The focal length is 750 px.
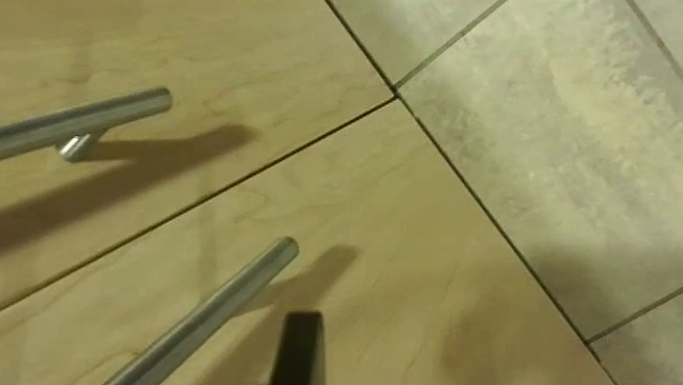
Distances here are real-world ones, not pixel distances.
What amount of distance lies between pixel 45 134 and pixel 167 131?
0.378ft

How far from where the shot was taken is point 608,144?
74.8 cm

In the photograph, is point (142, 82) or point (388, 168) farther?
point (388, 168)

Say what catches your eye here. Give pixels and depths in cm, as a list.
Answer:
- wood cabinet door [35, 6]: 36.4 cm
- adjoining door [403, 230]: 52.5 cm

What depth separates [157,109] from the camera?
0.333 meters

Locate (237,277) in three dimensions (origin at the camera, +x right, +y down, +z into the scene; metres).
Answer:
(-0.041, 0.034, 0.297)

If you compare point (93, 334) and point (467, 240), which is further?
point (467, 240)

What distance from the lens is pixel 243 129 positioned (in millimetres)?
441

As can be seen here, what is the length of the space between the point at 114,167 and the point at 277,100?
0.181 m

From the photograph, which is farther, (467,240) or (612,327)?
(612,327)

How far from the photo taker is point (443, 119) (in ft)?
2.616

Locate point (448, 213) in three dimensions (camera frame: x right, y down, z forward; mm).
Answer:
(89, 18, 619)

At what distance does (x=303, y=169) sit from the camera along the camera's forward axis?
468mm

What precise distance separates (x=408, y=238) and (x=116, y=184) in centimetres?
24.7

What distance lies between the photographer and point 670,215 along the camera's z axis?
74.4 cm

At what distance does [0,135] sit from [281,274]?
16.4cm

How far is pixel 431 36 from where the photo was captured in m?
0.781

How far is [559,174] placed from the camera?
0.771 metres
